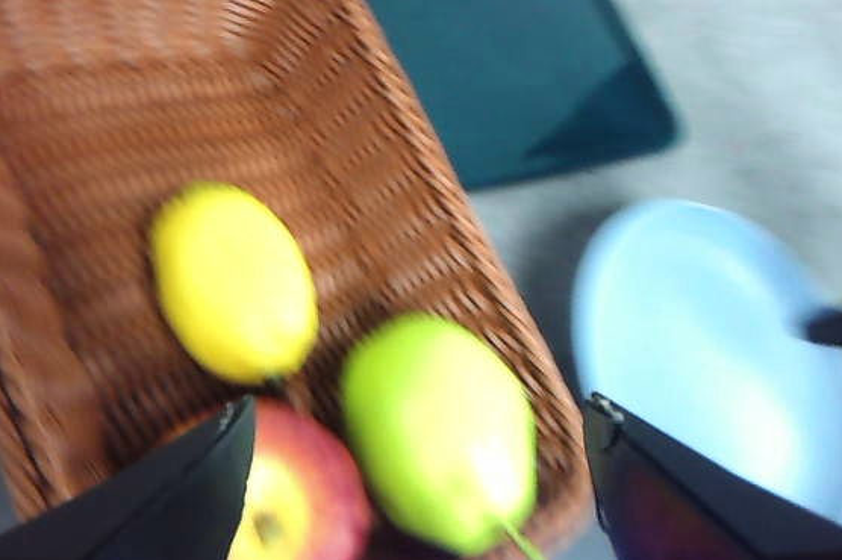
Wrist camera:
(1) Please identify which of the green apple at pixel x=441, y=430 and the wicker basket at pixel x=123, y=96 is closest to the gripper fingertips.
Solution: The green apple.
(2) Please identify which of the flat black tray at pixel x=500, y=58 and the lemon at pixel x=235, y=282 is closest to the gripper fingertips.
Solution: The lemon.
